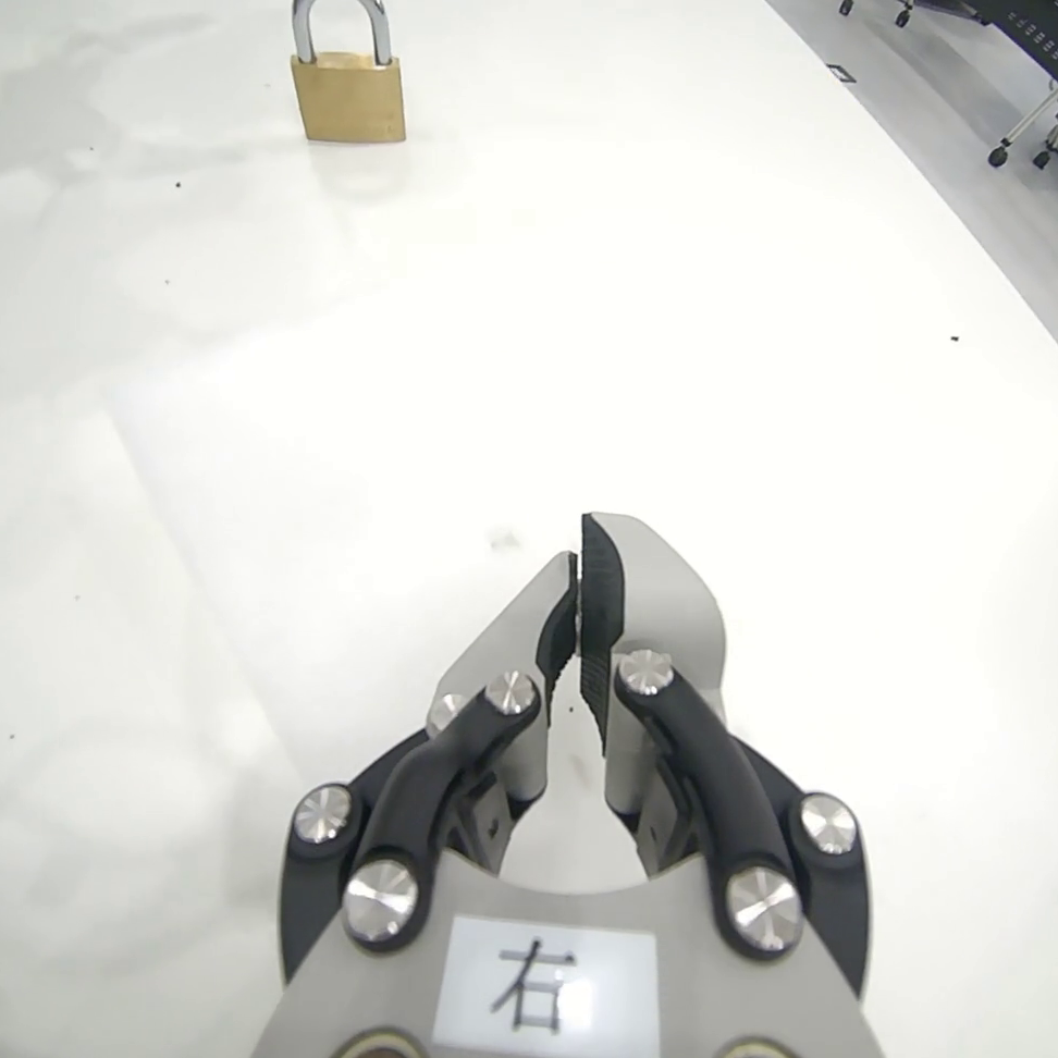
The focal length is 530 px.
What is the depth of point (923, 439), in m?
0.227
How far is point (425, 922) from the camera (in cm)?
5.4
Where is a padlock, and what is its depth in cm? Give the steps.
Location: (349, 88)
Endpoints: (292, 72), (401, 72)
Span in pixels = 401 − 292 = 109 px
True span ≈ 4.6 cm
Depth = focal length × true span ÷ span in pixels = 530 × 4.6 ÷ 109 = 22.4 cm
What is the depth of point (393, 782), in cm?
7.0
